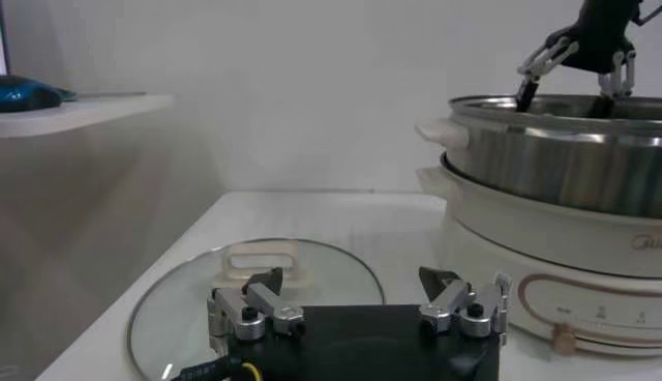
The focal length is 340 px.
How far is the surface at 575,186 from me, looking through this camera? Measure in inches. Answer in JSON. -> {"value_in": 11.0}
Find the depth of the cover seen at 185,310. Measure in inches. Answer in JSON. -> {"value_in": 15.5}
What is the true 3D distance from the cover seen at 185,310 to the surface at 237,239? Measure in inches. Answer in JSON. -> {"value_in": 7.2}
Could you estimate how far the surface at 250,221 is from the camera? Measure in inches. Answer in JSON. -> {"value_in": 25.1}
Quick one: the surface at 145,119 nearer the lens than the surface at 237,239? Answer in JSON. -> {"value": false}
